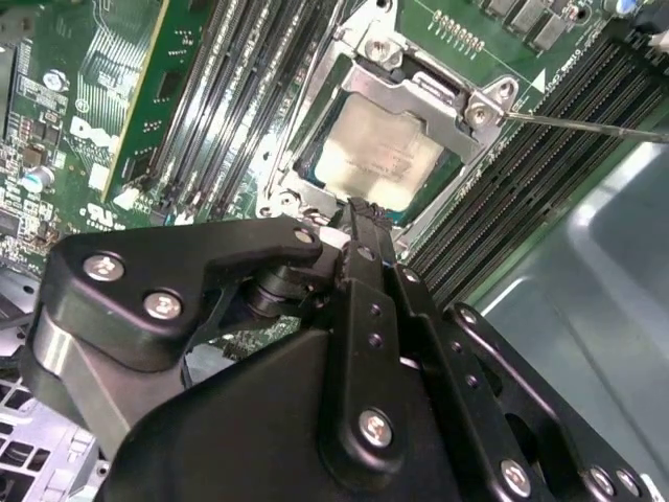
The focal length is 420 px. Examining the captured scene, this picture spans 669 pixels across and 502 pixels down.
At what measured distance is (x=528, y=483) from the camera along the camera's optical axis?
0.066 metres

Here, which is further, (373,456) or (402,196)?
(402,196)

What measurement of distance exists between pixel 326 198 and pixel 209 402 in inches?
4.90

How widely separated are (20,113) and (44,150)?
1.6 centimetres

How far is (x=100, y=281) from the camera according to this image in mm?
66

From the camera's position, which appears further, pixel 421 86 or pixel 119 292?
pixel 421 86

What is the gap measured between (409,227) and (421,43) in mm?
76

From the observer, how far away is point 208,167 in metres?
0.173

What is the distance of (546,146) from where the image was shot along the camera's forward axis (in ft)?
0.546

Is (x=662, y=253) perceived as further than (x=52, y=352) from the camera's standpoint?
Yes

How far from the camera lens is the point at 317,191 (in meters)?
0.174

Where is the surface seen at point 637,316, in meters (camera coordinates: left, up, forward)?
(-0.107, -0.024, 0.144)

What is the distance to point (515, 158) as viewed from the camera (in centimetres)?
17.1

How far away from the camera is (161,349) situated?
0.066m

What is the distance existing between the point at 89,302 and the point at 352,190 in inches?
4.88

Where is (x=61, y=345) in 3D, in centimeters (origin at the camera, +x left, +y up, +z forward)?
(4.5, -1.6, 6.7)

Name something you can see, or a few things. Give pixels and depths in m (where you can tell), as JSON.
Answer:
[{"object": "thin metal rod", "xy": [585, 128]}, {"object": "cpu cover", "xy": [418, 84], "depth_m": 0.143}]

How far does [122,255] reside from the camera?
2.87 inches
